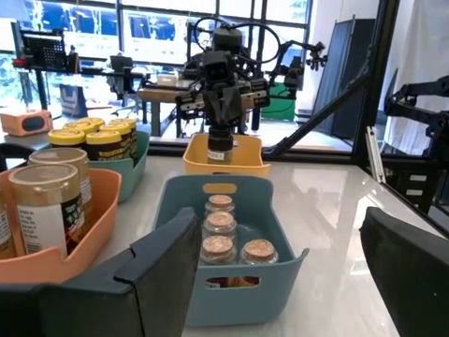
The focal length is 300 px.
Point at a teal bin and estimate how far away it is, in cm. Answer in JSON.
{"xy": [253, 304], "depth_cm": 27.8}
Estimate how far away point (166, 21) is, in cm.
319.1
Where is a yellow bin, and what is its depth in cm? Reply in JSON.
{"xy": [246, 151], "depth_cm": 59.7}
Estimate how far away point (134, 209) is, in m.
0.464
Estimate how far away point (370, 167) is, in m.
0.685
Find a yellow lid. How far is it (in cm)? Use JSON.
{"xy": [103, 137], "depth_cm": 45.6}
